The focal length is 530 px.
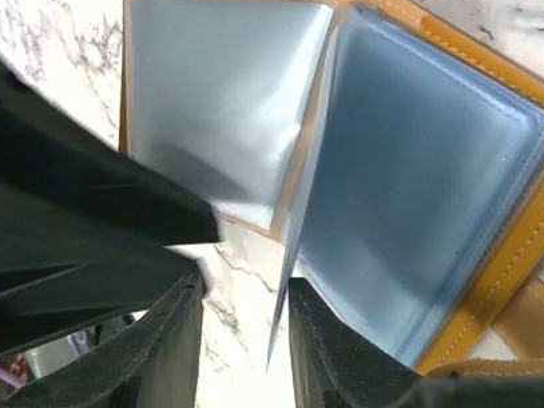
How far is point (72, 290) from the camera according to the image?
5.96 inches

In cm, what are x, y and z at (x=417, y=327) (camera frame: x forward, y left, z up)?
(15.3, -4.3, -3.6)

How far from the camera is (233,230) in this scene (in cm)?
25.3

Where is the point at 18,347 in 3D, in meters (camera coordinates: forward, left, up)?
(0.160, 0.079, -0.045)

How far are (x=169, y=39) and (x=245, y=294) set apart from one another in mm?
134

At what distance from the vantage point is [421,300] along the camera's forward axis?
0.490ft

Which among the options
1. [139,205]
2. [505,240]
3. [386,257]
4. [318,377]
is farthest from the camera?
[139,205]

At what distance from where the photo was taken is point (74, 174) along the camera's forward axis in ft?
0.571

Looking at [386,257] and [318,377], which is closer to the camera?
[318,377]

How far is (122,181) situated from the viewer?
175 mm

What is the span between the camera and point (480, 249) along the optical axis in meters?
0.131

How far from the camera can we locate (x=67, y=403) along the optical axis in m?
0.064

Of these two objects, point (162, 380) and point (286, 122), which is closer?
point (162, 380)

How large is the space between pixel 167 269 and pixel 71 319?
37 millimetres

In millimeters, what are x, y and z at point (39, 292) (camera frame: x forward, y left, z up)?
(151, 68, -26)

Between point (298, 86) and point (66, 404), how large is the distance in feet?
0.398

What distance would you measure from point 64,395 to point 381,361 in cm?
4.8

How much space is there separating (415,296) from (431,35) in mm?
71

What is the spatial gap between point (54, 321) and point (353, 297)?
95 mm

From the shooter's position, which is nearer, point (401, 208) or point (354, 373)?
point (354, 373)

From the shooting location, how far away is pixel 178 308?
0.377 ft

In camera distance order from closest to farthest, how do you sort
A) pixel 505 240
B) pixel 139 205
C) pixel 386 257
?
pixel 505 240, pixel 386 257, pixel 139 205

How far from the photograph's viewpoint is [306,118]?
16.7 cm
